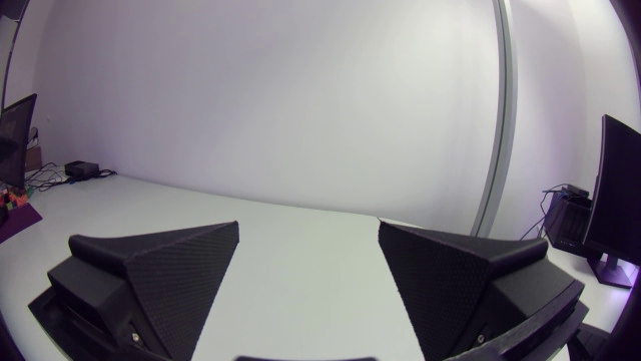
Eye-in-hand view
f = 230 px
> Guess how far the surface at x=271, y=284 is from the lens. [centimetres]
Looks like 39.7 cm.
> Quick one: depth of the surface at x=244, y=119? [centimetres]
That's 76.6 cm.
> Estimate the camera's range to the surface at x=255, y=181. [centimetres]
Depth: 81.4 cm.
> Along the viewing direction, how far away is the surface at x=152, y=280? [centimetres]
Close to 4.4 cm.
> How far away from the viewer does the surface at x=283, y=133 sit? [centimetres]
It's about 77.2 cm away.
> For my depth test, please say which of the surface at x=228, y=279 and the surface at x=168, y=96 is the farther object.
Farther: the surface at x=168, y=96
